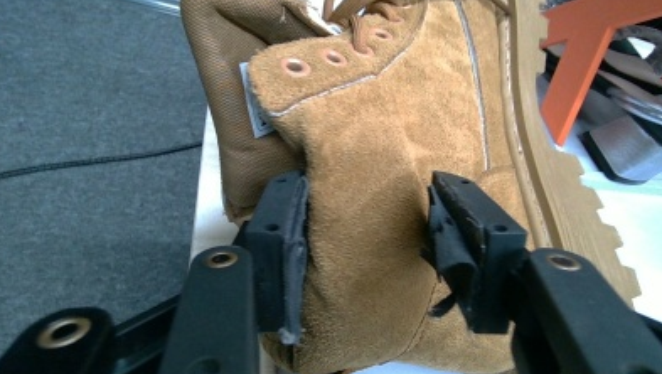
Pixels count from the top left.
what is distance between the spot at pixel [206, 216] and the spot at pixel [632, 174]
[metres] roughly 0.329 m
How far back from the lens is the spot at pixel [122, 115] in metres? 0.898 m from the camera.
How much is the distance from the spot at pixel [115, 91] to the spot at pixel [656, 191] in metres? I'd say 1.061 m.
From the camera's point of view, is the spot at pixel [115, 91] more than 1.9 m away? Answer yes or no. No
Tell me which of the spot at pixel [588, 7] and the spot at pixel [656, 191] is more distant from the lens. My answer is the spot at pixel [656, 191].
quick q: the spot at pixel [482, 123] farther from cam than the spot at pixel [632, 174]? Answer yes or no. No
